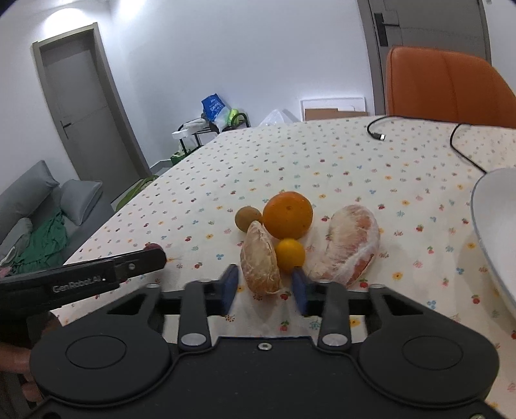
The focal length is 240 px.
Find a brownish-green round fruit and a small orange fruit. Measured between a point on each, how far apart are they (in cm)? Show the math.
Brownish-green round fruit: at (248, 214), depth ≈ 22.3 cm
Small orange fruit: at (287, 217), depth ≈ 19.2 cm
Offset in the image plane ≈ 3.4 cm
Depth offset = 22.3 - 19.2 = 3.1 cm
Straight-line distance = sqrt(offset in the image plane^2 + depth offset^2) = sqrt(3.4^2 + 3.1^2) = 4.6 cm
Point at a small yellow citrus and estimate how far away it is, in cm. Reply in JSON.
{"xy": [289, 250], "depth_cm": 17.4}
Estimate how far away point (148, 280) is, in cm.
20.7
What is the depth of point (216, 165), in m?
0.393
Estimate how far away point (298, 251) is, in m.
0.174
